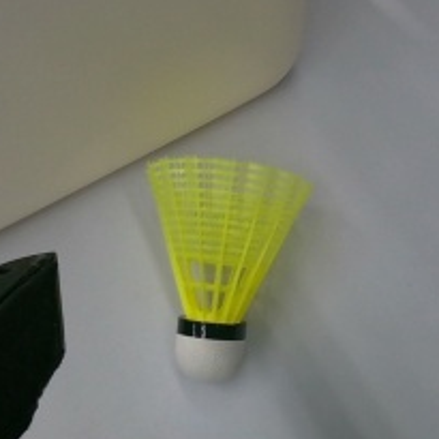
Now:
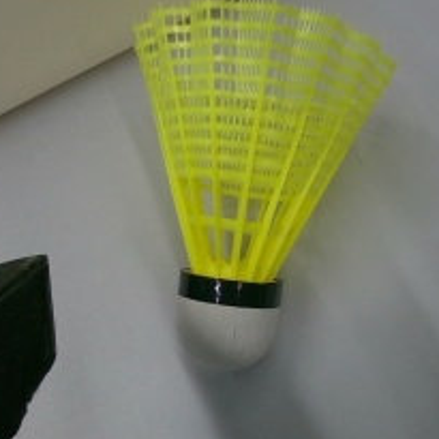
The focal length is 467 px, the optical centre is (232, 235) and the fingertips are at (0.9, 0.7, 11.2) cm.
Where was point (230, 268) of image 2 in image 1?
[211, 314]
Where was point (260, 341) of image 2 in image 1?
[233, 363]
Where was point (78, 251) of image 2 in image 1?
[101, 305]
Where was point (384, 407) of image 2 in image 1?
[321, 406]
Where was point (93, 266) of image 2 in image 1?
[112, 316]
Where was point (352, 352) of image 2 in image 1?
[297, 369]
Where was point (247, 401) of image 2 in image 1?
[228, 406]
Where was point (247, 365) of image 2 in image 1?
[226, 379]
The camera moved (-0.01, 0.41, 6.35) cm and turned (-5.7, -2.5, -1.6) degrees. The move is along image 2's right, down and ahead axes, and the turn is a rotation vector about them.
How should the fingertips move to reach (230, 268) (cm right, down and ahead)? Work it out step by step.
Match in image 1: (211, 314)
Lens distortion: small
With the camera's turn undone = (211, 314) rotated by (5.7, 2.5, 1.6) degrees = (230, 266)
Parallax in y = 266 - 268 = -2 px, too small to triangulate
Estimated depth ~ 11.2 cm
Right of the camera = (x - centre x) * depth / focal length = (230 - 232) * 11.2 / 467 = 0.0 cm
Down from the camera = (y - centre y) * depth / focal length = (268 - 235) * 11.2 / 467 = 0.8 cm
Offset = (right, down, depth) - fingertips = (0.0, 0.8, 11.2) - (0.9, 0.7, 11.2) = (-0.9, 0.1, 0.0) cm
Would closing now pinch that exact spot? yes
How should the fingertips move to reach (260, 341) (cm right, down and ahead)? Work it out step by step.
Match in image 1: (233, 363)
Lens distortion: small
With the camera's turn undone = (233, 363) rotated by (5.7, 2.5, 1.6) degrees = (250, 315)
Parallax in y = 315 - 341 = -26 px
Pixels from centre = 315 - 235 = 80 px
Depth = (focal length * move down - pixels from centre * move ahead) / parallax = (467 * 0.41 - 80 * 6.35) / (-26) = (191.47 - 508) / (-26) = -316.53 / (-26) = 12.2 cm
Right of the camera = (x - centre x) * depth / focal length = (260 - 232) * 12.2 / 467 = 0.7 cm
Down from the camera = (y - centre y) * depth / focal length = (341 - 235) * 12.2 / 467 = 2.8 cm
Offset = (right, down, depth) - fingertips = (0.7, 2.8, 12.2) - (0.9, 0.7, 11.2) = (-0.2, 2.1, 1.0) cm
Would closing now pinch that exact spot? no
